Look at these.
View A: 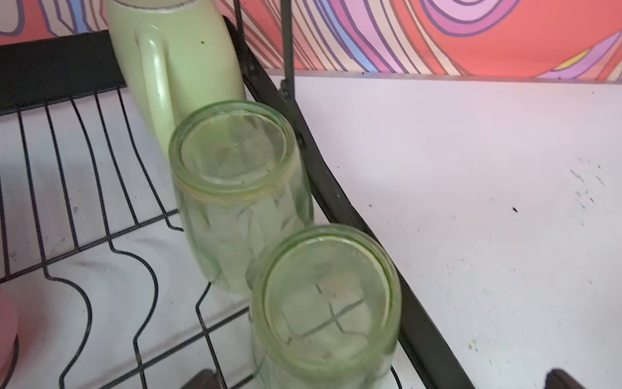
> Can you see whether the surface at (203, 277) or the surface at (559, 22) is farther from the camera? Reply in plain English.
Looks like the surface at (559, 22).
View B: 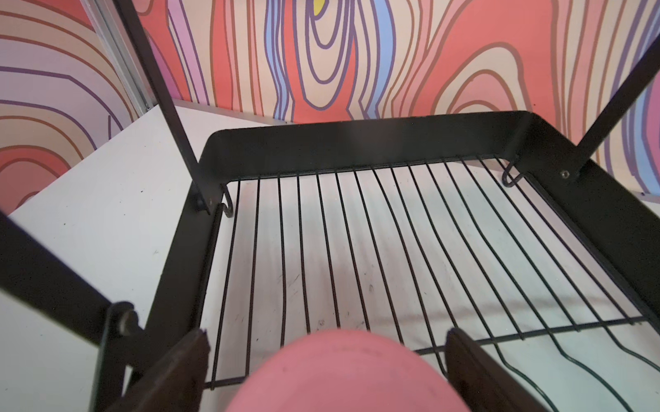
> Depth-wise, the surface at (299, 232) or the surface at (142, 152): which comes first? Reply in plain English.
The surface at (299, 232).
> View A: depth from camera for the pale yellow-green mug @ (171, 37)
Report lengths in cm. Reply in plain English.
Looks like 23.8 cm.
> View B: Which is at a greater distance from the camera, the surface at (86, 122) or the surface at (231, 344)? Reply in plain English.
That would be the surface at (86, 122).
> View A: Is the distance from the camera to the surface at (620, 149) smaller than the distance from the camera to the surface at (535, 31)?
Yes
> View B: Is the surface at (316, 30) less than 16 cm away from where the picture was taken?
No
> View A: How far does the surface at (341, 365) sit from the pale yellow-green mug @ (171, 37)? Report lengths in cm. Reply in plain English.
I'd say 21.2 cm.
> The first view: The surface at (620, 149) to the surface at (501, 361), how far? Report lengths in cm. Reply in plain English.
Roughly 31.2 cm.
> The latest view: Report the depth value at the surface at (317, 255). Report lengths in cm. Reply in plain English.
About 20.5 cm.
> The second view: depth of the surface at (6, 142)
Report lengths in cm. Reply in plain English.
Looks like 28.4 cm.
